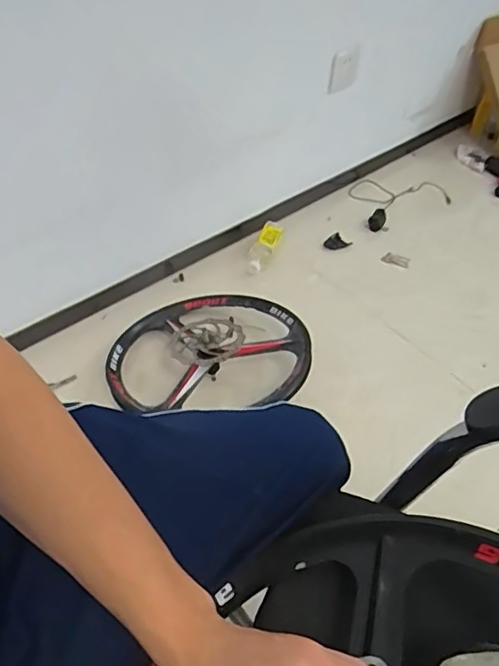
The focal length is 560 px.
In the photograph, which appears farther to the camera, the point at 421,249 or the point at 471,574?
the point at 421,249

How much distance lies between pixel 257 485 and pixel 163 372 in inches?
28.96

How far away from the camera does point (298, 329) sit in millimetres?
1186

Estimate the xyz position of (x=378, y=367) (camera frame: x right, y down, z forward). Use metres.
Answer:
(0.305, 0.083, 1.329)

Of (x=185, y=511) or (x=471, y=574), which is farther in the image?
(x=185, y=511)

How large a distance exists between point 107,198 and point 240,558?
710mm

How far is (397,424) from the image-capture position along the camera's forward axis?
1276 millimetres

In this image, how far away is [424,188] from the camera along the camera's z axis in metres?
1.795

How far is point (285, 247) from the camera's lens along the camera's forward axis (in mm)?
1530

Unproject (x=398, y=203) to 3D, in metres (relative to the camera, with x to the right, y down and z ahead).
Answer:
(0.445, -0.379, 1.744)

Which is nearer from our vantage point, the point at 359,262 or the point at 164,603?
the point at 164,603

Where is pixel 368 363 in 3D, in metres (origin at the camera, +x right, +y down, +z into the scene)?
(0.284, 0.075, 1.336)

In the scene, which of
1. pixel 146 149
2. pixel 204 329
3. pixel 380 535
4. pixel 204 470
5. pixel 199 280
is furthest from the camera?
pixel 199 280

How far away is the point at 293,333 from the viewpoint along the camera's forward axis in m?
1.184

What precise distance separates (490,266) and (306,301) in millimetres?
506

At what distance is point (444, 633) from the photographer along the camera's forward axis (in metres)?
0.446

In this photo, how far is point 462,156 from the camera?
1938 millimetres

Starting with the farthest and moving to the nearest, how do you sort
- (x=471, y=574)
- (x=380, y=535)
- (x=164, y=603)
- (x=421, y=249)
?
(x=421, y=249), (x=380, y=535), (x=471, y=574), (x=164, y=603)

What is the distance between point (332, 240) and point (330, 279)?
133 mm

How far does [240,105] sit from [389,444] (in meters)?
0.767

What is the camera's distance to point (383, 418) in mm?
1289

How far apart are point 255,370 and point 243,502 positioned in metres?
0.722

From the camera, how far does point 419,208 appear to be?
1742 millimetres
